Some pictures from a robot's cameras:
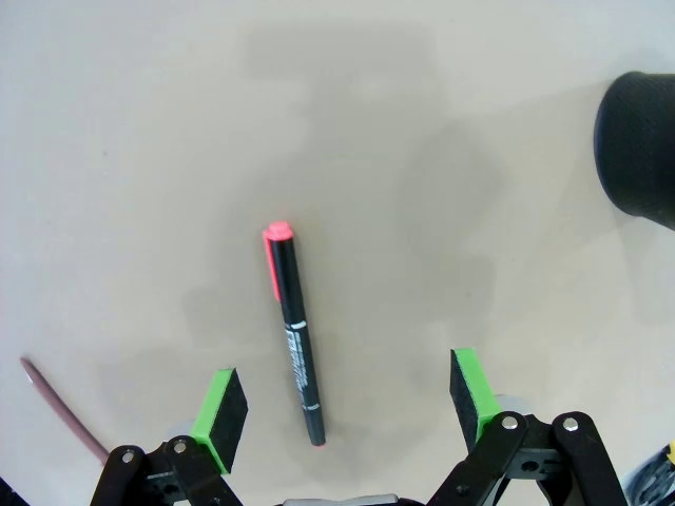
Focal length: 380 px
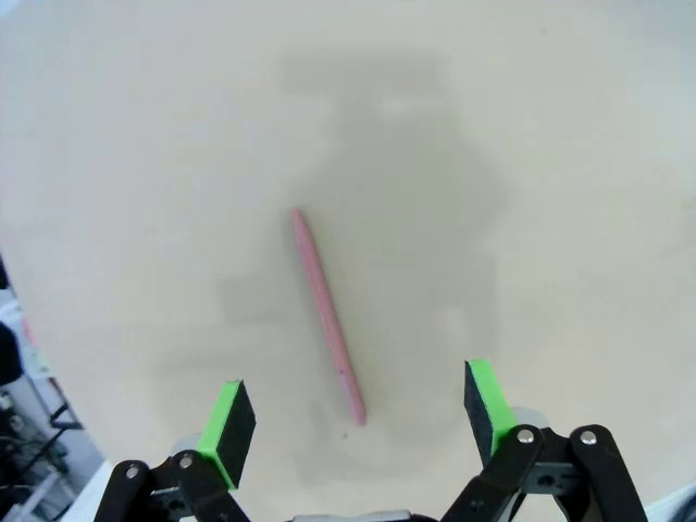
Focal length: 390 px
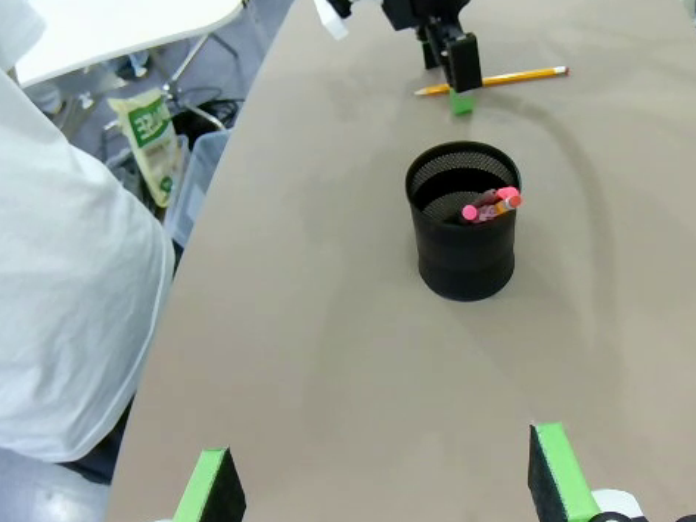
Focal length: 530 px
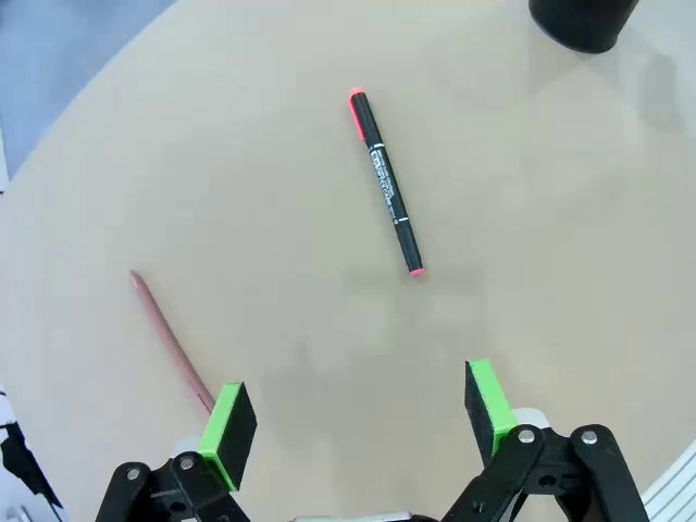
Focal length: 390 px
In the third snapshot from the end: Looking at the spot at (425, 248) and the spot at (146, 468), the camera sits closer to the spot at (146, 468).
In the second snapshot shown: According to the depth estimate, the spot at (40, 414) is 161.1 cm from the camera.
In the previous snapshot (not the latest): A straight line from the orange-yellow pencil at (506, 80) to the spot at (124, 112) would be 151.2 cm long.
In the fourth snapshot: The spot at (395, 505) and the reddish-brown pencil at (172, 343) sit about 19.6 cm from each other.
